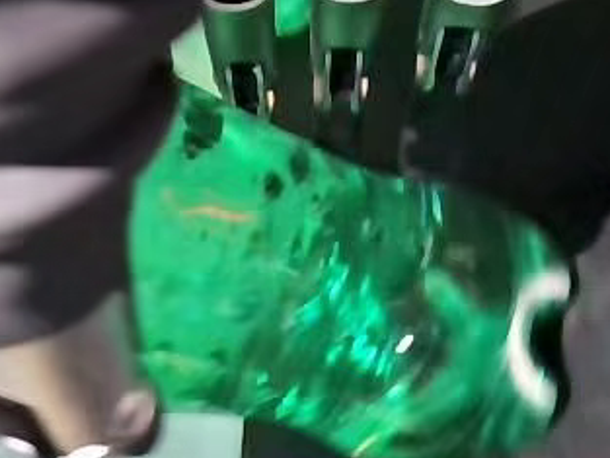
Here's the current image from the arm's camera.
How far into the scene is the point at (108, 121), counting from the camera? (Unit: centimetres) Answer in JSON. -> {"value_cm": 6.0}
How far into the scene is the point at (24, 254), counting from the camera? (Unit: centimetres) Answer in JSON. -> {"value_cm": 6.2}
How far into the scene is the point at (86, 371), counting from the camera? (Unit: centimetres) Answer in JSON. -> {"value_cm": 8.3}
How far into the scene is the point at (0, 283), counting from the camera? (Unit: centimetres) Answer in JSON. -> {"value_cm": 6.5}
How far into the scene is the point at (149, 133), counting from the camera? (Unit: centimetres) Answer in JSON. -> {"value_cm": 6.4}
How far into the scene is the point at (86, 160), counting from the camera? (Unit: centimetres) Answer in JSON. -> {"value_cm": 6.0}
